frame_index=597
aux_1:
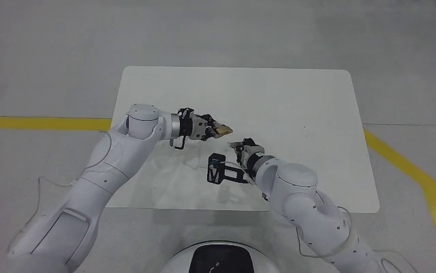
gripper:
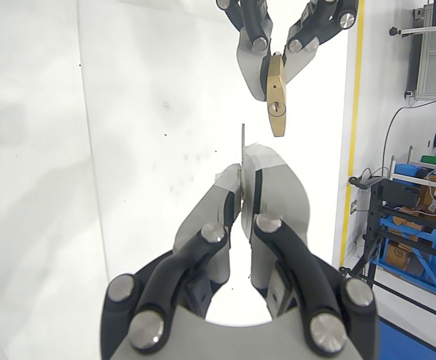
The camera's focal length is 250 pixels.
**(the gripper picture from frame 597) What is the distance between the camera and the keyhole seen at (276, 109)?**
6.4 inches

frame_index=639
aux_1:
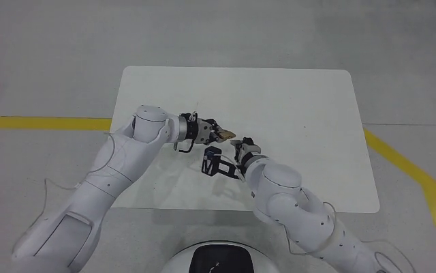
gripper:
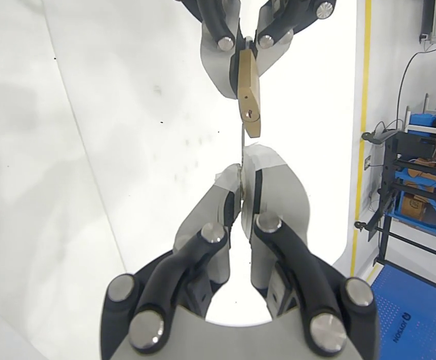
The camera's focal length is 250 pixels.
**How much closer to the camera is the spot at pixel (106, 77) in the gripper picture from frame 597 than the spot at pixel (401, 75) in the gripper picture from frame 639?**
81.2 inches

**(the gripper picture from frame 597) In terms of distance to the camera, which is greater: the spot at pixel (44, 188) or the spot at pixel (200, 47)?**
The spot at pixel (200, 47)

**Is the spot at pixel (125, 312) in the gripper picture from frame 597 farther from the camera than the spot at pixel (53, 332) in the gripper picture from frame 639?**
No

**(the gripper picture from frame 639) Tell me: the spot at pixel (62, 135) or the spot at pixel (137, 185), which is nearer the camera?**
The spot at pixel (62, 135)

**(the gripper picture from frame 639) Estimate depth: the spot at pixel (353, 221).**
96.9 inches

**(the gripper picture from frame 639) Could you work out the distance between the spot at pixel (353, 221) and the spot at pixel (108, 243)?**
106.7 inches

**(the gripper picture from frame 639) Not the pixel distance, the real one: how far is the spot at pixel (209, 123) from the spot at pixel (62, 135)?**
5.8 inches

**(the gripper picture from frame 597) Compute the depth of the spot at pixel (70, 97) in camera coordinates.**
8.4 inches

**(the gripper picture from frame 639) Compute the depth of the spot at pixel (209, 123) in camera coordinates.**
11.0 inches

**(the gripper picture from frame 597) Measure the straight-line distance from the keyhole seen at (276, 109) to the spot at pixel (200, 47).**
6.2 inches

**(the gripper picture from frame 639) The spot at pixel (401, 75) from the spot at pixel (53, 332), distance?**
123.9 inches

